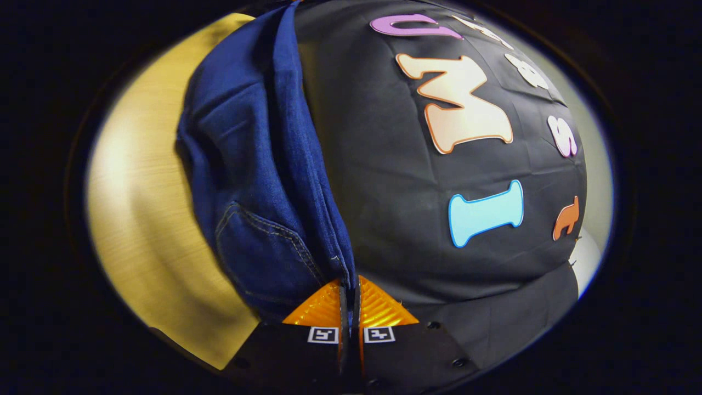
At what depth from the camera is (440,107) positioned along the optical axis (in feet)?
1.277

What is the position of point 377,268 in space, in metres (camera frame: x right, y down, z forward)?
(0.087, 0.264, 0.570)

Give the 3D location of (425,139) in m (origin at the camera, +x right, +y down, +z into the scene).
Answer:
(0.206, -0.197, 0.431)

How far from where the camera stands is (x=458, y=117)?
15.05 inches

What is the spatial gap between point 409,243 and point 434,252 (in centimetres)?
9.3

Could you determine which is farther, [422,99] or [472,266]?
[472,266]

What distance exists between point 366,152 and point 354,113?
5.74 inches

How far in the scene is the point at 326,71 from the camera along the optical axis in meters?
0.451

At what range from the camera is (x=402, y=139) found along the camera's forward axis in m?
0.450

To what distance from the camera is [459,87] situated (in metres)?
0.341

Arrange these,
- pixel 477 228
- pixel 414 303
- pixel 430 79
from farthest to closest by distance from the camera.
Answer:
pixel 414 303
pixel 477 228
pixel 430 79

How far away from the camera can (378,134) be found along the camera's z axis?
0.466 m

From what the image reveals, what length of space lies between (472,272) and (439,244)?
215 millimetres

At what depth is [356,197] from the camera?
535 millimetres

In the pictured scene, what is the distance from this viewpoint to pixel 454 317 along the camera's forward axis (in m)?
0.513

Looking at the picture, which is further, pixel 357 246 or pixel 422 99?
pixel 357 246

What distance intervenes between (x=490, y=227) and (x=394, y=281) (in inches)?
15.55

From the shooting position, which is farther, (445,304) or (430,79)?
(445,304)

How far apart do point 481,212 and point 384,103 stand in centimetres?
47.8

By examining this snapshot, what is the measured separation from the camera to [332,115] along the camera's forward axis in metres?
0.495

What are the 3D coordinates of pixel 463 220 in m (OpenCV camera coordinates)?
(0.340, 0.066, 0.459)

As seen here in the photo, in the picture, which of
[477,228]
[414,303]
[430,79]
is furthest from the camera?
[414,303]

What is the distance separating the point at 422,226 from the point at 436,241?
0.077 meters
